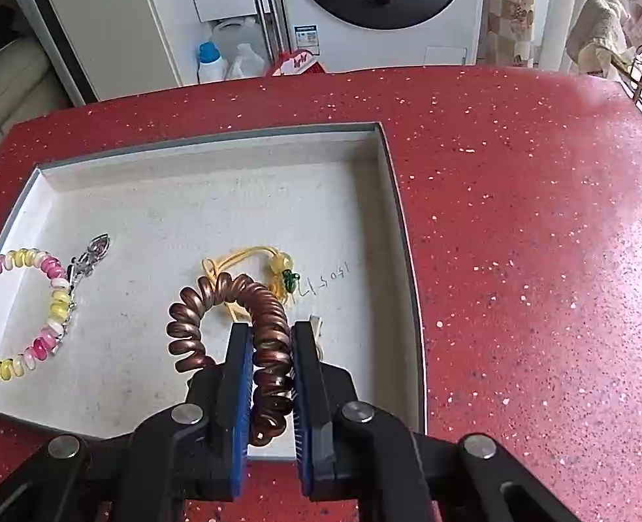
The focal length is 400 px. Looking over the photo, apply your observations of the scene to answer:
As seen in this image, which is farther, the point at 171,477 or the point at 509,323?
the point at 509,323

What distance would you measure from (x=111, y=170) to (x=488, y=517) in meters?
0.331

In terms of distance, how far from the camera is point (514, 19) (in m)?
0.997

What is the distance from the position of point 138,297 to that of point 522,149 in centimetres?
31.3

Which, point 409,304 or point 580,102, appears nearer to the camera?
point 409,304

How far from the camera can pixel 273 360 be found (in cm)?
10.8

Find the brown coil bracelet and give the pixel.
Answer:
(272,339)

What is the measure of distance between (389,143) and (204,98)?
7.56 inches

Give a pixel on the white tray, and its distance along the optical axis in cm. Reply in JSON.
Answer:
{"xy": [214, 193], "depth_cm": 28.6}

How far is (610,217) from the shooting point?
0.828 ft

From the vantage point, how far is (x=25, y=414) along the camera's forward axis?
19.8cm

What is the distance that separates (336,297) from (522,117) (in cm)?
24.3

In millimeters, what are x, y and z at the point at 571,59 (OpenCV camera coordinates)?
(543, -402, 645)

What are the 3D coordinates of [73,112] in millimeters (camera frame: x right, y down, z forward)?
(-289, -175, 386)

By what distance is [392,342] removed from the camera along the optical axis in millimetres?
216

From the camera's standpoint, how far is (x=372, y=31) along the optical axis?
1.050 m

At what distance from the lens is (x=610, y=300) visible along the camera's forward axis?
0.219 m

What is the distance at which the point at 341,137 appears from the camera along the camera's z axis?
0.276 metres

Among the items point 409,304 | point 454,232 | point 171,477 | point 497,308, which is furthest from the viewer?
point 454,232
